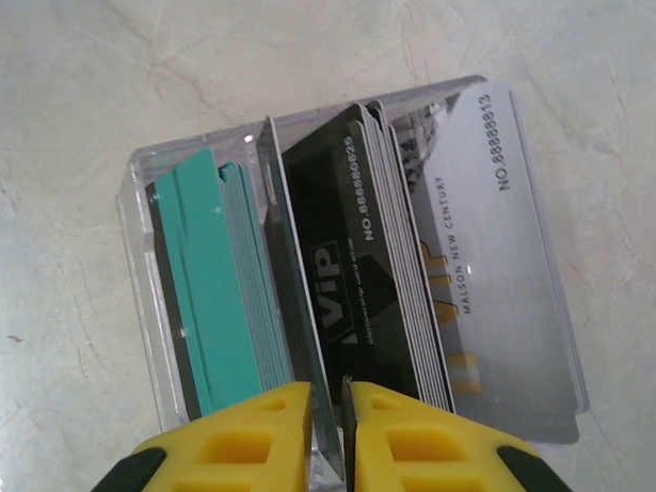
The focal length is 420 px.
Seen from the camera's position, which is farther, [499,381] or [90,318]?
[90,318]

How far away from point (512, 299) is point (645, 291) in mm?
121

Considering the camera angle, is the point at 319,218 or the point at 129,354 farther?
the point at 129,354

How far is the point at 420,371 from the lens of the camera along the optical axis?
103 mm

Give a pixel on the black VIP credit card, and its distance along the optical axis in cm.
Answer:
(339, 267), 11.6 cm

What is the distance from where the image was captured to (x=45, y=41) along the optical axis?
157 mm

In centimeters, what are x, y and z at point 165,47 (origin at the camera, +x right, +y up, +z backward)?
(-6.4, 7.8, -16.4)

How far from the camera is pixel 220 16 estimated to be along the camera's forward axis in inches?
6.62

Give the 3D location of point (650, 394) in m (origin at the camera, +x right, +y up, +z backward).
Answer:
(0.144, -0.066, -0.187)

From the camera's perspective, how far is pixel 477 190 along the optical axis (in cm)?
11.3

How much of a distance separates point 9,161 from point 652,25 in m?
0.287

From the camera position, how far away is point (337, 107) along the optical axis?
169 millimetres

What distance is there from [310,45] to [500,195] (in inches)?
4.21

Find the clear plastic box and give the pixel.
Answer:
[137, 204]

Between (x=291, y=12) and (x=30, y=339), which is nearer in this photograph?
(x=30, y=339)

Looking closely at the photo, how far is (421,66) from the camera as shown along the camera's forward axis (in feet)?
0.592

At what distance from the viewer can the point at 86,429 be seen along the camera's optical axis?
14.9cm

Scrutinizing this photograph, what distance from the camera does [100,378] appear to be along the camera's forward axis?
0.497 feet
